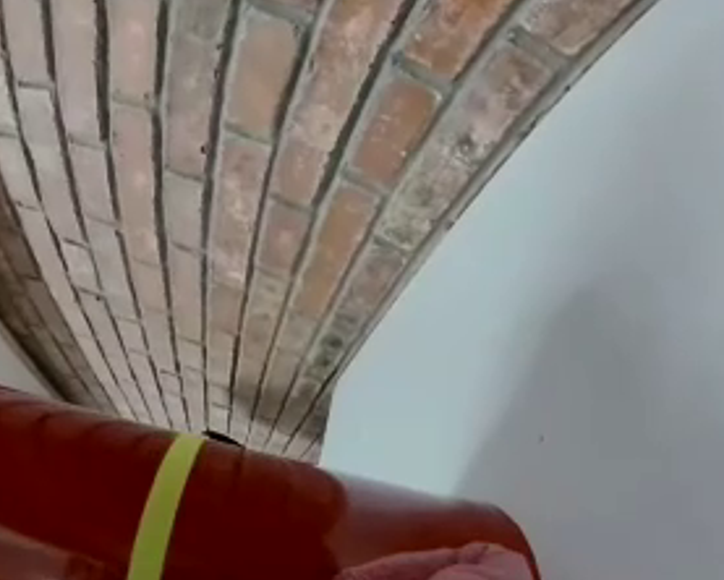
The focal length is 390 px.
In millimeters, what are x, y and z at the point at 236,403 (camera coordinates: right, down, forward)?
(-305, 254, 916)

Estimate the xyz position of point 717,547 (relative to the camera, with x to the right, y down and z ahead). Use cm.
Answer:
(10.4, 6.3, 6.9)

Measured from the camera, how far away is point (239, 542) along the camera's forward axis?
0.098 meters

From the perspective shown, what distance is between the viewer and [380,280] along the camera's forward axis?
0.514 m

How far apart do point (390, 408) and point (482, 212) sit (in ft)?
0.675

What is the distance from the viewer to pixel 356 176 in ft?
1.354

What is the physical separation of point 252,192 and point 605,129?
0.338m

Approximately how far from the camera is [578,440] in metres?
0.143

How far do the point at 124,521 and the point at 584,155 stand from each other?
296 millimetres

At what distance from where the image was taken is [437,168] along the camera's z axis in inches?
15.21

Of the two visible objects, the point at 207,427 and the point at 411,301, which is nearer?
the point at 411,301

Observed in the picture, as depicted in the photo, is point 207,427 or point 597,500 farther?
point 207,427

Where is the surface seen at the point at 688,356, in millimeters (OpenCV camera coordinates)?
(114, 14, 114)

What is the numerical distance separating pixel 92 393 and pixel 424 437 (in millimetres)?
1107

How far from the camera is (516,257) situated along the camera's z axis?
26.9cm

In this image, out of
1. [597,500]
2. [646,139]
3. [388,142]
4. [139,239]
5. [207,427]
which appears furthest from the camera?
[207,427]

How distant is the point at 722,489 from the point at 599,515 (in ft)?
0.160

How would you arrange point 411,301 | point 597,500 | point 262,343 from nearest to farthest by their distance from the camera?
1. point 597,500
2. point 411,301
3. point 262,343

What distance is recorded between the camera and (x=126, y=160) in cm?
43.6

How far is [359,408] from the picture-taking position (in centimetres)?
50.8

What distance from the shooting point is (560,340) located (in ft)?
0.606

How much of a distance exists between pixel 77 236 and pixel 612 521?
67.4 cm
